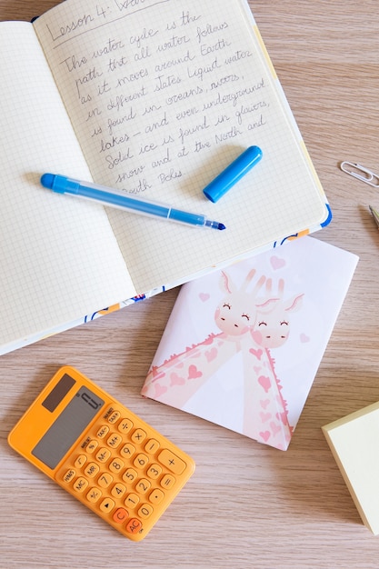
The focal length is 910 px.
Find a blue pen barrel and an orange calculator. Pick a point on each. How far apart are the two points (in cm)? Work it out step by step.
Blue pen barrel: at (124, 200), depth ≈ 64.7 cm
Orange calculator: at (101, 454), depth ≈ 67.0 cm
Offset in the image plane ≈ 18.5 cm
Depth offset = 67.0 - 64.7 = 2.3 cm
Total distance = √(offset in the image plane² + depth offset²) = √(18.5² + 2.3²) = 18.6 cm
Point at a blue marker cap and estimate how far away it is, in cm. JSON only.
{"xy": [233, 174], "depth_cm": 64.7}
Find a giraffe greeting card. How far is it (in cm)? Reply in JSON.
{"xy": [253, 339], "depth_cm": 68.2}
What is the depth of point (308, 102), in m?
0.69
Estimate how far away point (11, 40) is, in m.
0.65
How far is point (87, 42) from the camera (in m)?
0.66
